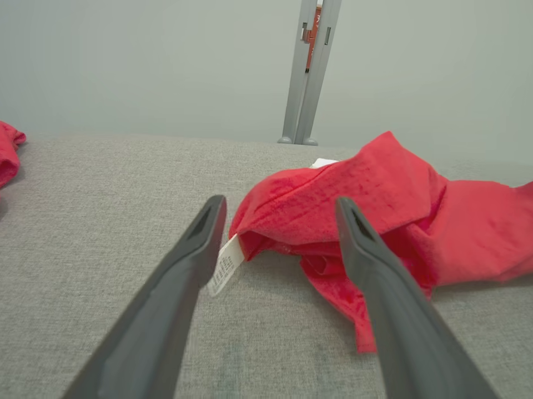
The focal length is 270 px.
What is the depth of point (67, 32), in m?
0.52
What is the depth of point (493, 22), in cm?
59.0
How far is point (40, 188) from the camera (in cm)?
24.3
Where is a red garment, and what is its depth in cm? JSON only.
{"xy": [467, 230], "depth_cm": 18.2}
